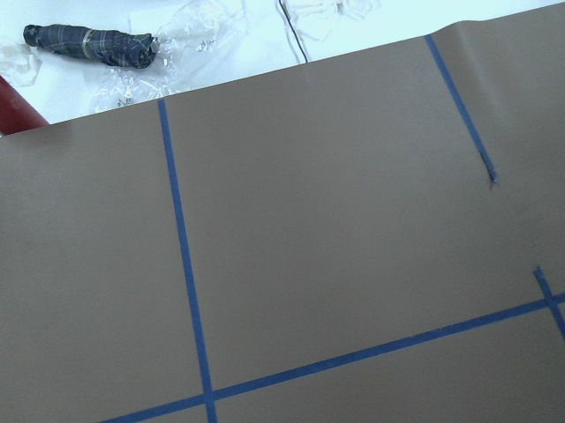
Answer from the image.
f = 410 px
Point column 331, row 392 vs point column 135, row 70, which is nearer the lens?
=> point column 331, row 392
So is point column 177, row 50 further from the camera than 30 centimeters, would you say?
=> yes
how far is it point column 556, row 349 to point column 356, row 354
Give it in centimeters. No need to be exact.
=> 21 centimeters
